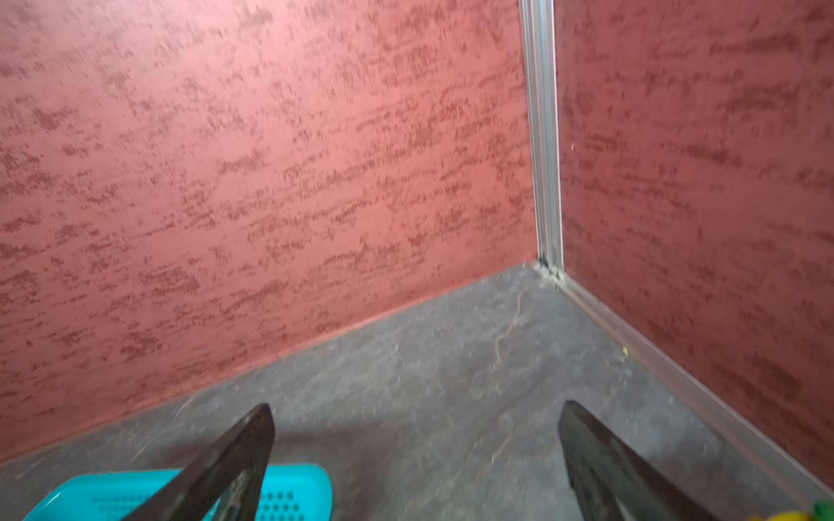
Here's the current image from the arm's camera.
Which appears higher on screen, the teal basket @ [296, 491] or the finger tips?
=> In the photo, the finger tips appear higher than the teal basket @ [296, 491].
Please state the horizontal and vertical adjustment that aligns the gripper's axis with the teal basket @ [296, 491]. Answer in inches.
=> It's 4.0 inches to the left and 7.9 inches down.
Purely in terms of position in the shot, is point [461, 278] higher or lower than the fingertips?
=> Point [461, 278] is higher in the shot.
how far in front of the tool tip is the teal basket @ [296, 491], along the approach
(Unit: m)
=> The teal basket @ [296, 491] is 0.081 metres ahead.
